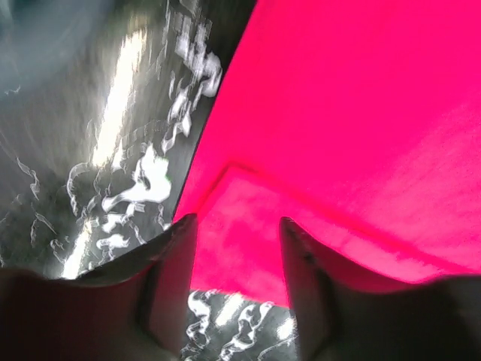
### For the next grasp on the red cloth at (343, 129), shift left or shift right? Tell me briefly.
I'm going with right.

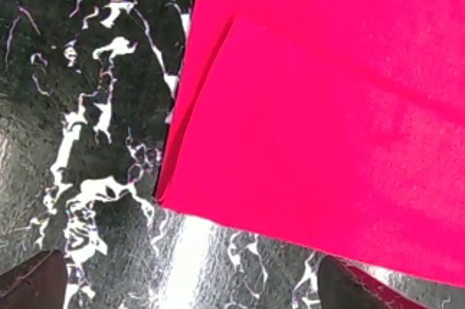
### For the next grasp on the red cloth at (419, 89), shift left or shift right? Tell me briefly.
I'm going with right.

